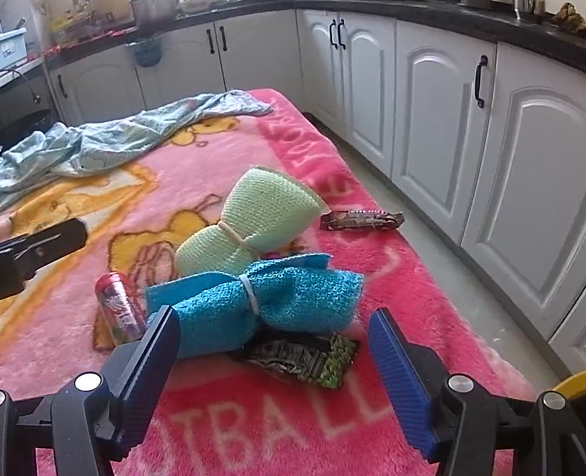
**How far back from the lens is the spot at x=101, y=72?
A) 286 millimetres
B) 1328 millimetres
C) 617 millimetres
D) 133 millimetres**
B)

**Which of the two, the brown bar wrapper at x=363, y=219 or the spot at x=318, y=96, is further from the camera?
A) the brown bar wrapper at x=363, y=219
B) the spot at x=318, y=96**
B)

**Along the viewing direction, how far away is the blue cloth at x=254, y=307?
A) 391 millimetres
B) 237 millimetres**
B)

